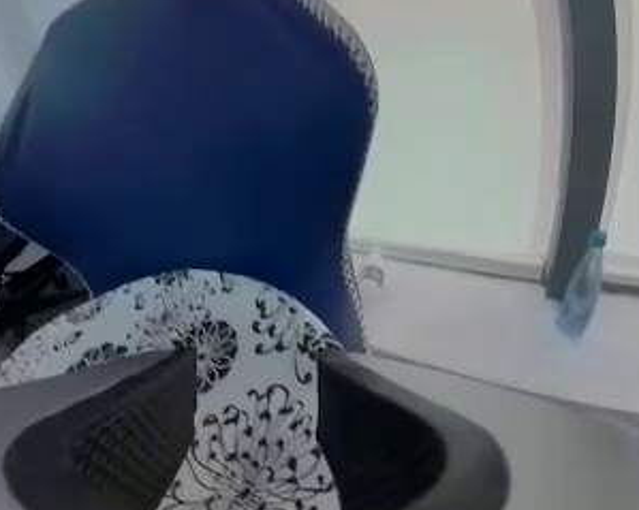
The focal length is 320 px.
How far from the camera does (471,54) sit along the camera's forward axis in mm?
543

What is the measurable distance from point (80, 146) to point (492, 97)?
0.703m

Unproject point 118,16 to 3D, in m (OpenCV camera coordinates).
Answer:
(-0.178, -0.212, 0.203)

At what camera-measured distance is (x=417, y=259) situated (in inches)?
32.88

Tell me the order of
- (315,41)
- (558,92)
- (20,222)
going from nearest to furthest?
1. (315,41)
2. (20,222)
3. (558,92)

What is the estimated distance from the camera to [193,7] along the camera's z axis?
0.198 metres

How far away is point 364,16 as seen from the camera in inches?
22.92

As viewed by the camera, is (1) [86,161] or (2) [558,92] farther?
(2) [558,92]

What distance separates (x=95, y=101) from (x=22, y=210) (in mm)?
179

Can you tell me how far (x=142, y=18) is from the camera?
20.2cm

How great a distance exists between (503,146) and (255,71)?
23.38 inches

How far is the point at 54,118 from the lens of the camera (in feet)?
0.794

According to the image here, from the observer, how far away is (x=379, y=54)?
62.9cm

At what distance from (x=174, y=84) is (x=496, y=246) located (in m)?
0.759

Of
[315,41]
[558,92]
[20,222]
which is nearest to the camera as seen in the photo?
[315,41]

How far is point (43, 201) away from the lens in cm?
27.8

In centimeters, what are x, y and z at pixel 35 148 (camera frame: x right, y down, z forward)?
(-30.6, -10.4, 25.4)

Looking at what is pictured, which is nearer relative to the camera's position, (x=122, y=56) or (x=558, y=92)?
(x=122, y=56)

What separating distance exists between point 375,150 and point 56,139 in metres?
0.682

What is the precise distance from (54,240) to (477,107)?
2.504ft

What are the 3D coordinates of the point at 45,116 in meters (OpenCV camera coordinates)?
(-0.285, -0.136, 0.242)

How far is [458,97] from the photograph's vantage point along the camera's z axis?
0.608 meters
